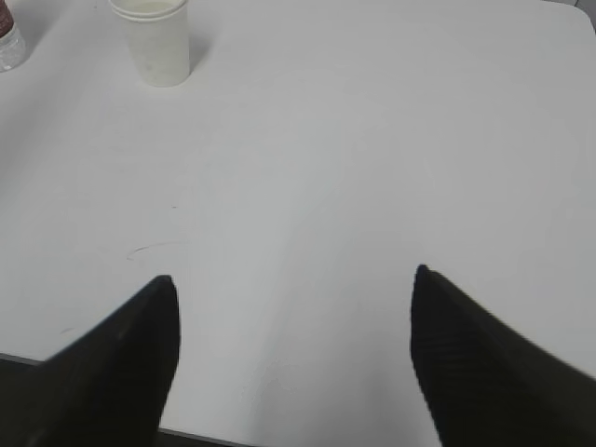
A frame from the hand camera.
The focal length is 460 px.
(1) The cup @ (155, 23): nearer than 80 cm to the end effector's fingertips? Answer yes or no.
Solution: Yes
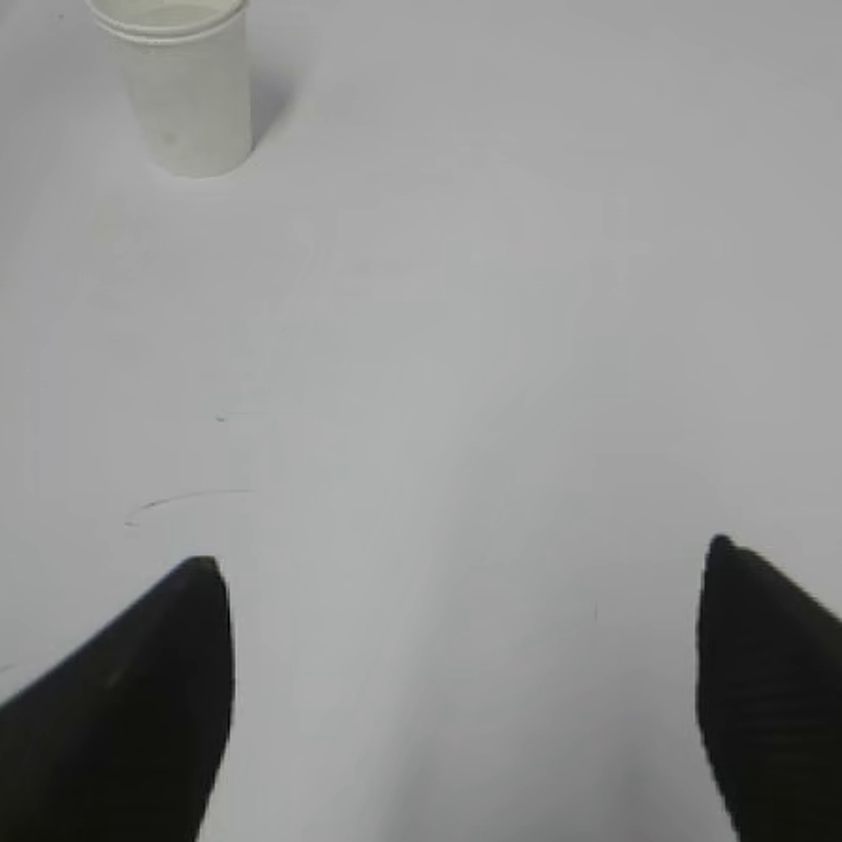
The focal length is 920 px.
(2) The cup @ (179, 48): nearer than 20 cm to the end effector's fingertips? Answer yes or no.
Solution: No
